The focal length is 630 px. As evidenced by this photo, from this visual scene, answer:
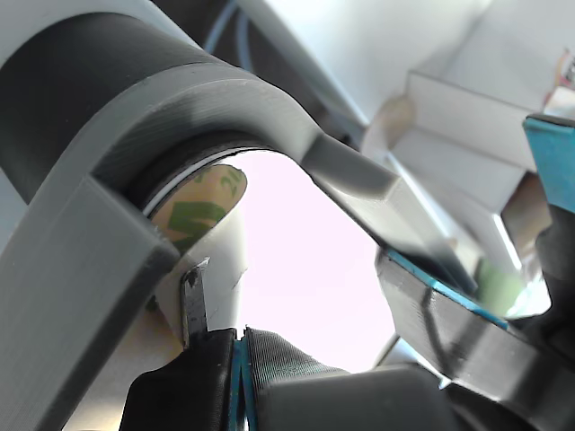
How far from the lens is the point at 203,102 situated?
0.103 m

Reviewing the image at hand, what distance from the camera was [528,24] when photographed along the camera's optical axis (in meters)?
0.315

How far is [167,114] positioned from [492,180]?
0.237 meters

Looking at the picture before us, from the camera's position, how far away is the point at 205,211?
0.105 metres

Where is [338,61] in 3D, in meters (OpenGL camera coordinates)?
(0.018, 0.075, -0.268)

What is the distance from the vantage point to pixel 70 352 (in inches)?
3.23

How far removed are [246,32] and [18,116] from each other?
0.432ft

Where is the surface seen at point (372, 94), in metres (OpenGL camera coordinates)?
(0.037, 0.066, -0.297)

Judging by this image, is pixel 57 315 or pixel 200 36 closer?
pixel 57 315

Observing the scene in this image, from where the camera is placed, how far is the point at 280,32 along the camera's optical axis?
0.780 feet

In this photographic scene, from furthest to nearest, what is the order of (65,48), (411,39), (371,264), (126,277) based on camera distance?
(411,39), (371,264), (65,48), (126,277)

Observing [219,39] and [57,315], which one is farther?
[219,39]

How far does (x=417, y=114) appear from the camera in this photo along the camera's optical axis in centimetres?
32.1

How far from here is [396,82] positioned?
30.5 centimetres

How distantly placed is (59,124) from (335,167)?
0.185 feet

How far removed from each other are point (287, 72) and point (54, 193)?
17.7 centimetres

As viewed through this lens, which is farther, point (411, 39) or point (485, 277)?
point (485, 277)

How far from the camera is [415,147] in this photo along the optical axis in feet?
1.074

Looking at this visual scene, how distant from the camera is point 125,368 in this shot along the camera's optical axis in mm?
111

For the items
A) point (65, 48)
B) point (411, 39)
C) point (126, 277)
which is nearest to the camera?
point (126, 277)

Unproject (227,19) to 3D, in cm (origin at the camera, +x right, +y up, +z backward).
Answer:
(-2.6, 7.7, -21.4)

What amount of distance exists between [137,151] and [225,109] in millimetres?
18
